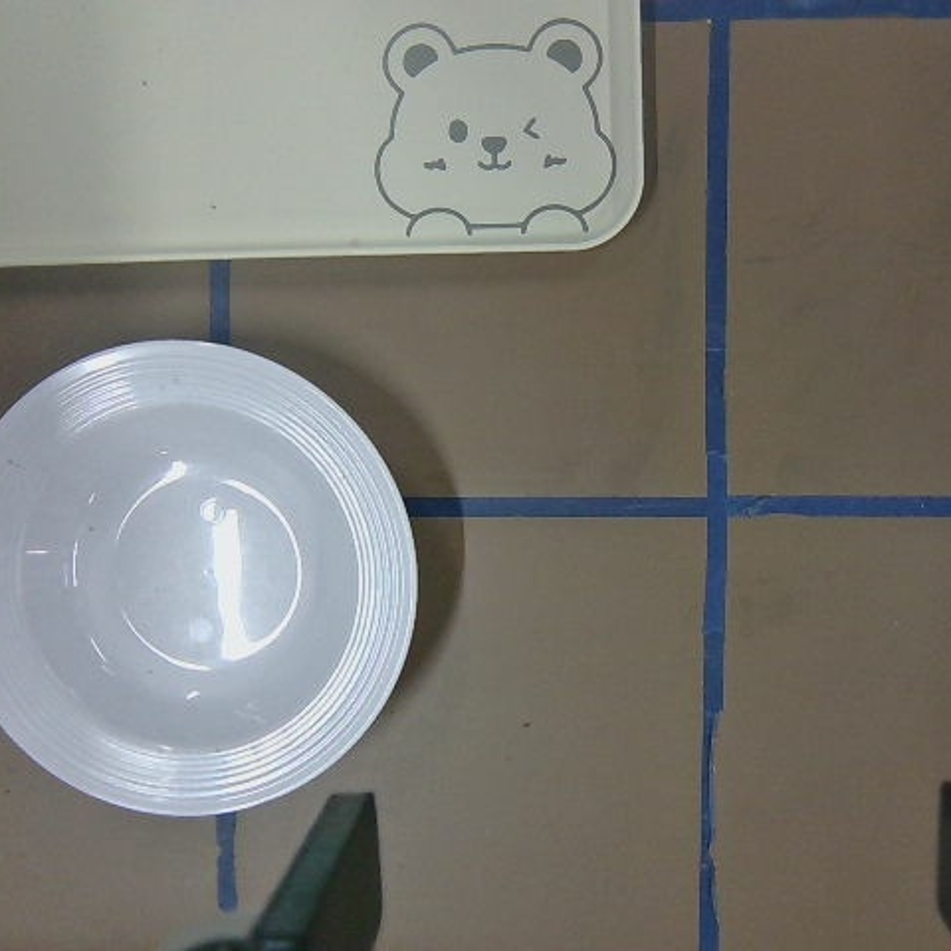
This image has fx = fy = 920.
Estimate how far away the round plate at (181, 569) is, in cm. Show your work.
Actual span: about 22.4 cm
Edges: (181, 341), (181, 813)
Span in the image = 813 - 341 = 472 px
Depth = focal length * actual span / span in the image = 920 * 22.4 / 472 = 43.7 cm
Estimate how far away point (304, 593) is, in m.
0.448
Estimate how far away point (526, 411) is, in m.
0.448
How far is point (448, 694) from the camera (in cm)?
45.7
